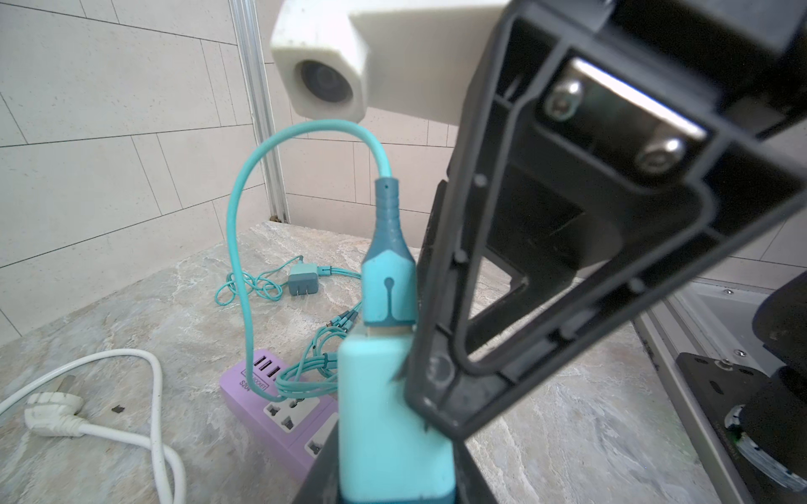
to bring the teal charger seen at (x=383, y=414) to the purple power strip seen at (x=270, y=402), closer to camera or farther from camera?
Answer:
Farther.
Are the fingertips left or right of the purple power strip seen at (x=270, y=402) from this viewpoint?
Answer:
Right.
